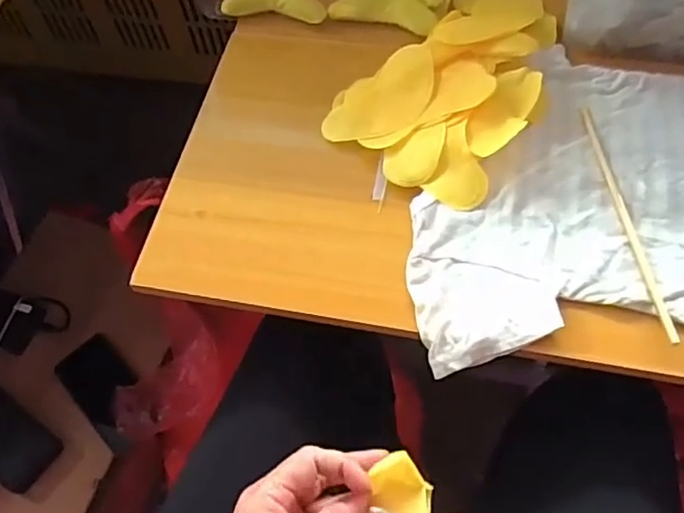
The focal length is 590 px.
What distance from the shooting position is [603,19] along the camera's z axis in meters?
0.55

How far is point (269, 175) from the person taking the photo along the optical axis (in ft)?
1.74

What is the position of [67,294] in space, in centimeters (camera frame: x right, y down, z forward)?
(-37.7, 5.2, 80.7)

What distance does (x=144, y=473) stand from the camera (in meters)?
0.71

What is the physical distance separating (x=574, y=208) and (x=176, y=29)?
944 millimetres

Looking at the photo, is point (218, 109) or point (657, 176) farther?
point (218, 109)

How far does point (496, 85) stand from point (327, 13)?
0.663 feet

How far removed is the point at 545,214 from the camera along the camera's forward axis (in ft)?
1.59

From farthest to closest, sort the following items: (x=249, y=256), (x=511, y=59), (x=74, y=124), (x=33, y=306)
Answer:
(x=74, y=124), (x=33, y=306), (x=511, y=59), (x=249, y=256)

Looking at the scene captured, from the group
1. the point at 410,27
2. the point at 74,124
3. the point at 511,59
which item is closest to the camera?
the point at 511,59

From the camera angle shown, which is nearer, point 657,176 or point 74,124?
point 657,176

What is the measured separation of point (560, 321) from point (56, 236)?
70.3 centimetres

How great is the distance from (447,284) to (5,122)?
88.7cm

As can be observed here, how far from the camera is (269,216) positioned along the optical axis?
508 mm

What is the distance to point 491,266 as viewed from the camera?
0.46 metres

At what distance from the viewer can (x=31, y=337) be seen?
0.78 meters

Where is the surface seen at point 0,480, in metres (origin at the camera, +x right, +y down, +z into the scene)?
(-0.409, 0.268, 0.700)

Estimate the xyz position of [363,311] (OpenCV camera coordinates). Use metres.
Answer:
(0.016, 0.042, 0.459)

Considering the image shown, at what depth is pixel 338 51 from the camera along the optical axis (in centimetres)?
59.3

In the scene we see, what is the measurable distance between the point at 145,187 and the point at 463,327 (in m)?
0.40

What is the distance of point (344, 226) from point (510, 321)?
15.4 centimetres

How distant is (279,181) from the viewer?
0.53 m

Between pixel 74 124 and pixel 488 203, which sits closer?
pixel 488 203
